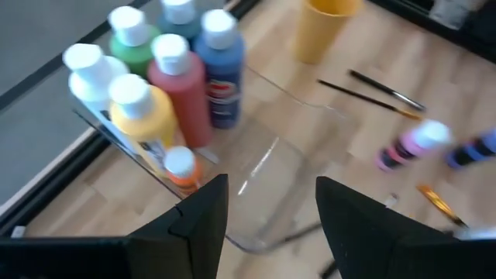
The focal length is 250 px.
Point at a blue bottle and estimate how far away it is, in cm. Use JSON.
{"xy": [477, 150], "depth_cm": 32.2}
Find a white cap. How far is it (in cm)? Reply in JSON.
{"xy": [126, 16], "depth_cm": 21.4}
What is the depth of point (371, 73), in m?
0.424
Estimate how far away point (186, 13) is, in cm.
23.3
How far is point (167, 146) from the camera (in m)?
0.233
